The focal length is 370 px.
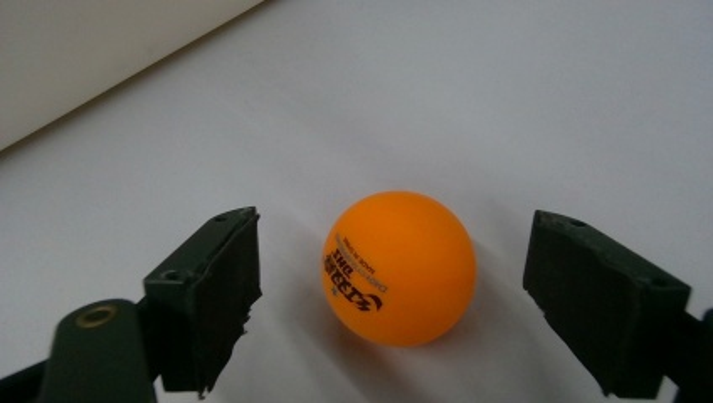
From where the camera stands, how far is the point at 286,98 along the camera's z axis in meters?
0.160

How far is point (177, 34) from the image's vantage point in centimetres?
16.0

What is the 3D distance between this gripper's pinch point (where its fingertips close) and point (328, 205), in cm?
2.7

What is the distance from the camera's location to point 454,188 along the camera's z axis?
132 mm

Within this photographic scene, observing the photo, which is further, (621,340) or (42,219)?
(42,219)

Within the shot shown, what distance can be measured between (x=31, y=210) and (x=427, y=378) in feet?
0.500

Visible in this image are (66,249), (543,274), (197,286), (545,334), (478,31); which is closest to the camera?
(197,286)

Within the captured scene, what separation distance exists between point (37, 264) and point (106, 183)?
0.035 m

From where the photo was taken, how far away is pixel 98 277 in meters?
0.121

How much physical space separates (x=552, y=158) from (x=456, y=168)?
3.6 cm

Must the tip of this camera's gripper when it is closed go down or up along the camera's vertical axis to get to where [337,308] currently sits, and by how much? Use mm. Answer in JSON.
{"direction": "down", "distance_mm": 19}

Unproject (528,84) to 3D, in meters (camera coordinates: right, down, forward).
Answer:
(0.075, -0.050, 0.157)

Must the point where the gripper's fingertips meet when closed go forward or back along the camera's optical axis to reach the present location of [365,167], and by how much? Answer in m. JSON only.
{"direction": "forward", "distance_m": 0.026}

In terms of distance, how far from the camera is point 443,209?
0.300ft

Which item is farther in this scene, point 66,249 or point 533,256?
point 66,249

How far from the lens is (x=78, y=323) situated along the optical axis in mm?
56

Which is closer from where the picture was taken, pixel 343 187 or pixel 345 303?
pixel 345 303

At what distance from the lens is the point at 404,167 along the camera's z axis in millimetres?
138

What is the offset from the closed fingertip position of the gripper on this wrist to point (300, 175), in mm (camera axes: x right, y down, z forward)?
(-30, -16, 26)

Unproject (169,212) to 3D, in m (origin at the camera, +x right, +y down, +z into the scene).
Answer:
(-0.068, 0.004, 0.133)

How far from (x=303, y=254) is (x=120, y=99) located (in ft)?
0.384

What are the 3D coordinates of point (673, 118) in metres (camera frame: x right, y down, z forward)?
(0.125, -0.033, 0.143)

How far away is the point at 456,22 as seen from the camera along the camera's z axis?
0.602ft

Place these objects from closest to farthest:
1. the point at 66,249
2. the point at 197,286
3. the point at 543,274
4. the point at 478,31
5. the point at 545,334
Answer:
1. the point at 197,286
2. the point at 543,274
3. the point at 545,334
4. the point at 66,249
5. the point at 478,31

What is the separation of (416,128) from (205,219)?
0.087 m

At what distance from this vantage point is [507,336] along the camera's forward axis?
10.6cm

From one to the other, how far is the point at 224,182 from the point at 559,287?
114 millimetres
